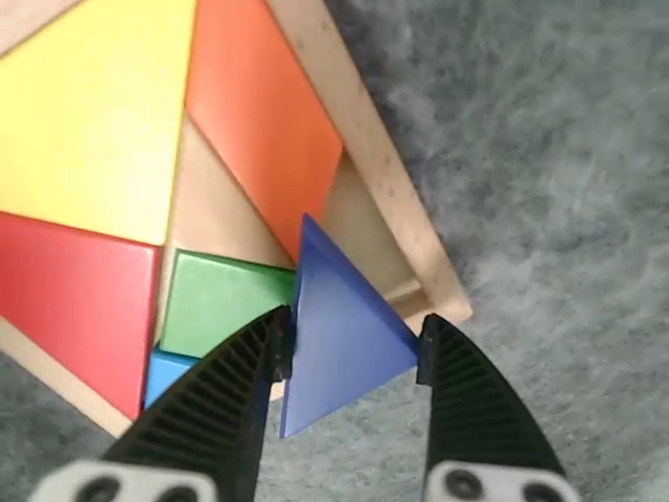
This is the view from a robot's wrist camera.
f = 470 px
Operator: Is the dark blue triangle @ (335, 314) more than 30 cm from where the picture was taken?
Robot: no
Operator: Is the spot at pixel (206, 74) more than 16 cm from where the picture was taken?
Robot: no
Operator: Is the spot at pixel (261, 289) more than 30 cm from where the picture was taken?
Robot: no
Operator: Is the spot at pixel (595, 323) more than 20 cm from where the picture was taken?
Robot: no
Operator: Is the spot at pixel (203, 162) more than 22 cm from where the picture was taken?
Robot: no
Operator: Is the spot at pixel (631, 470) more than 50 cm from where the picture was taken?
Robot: no
